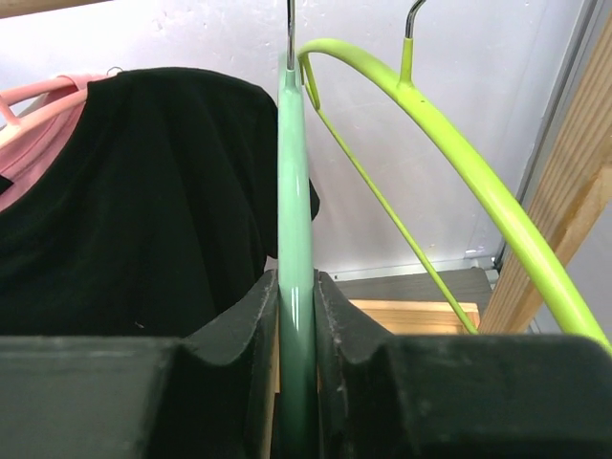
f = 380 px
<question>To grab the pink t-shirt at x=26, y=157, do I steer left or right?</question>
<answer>left</answer>
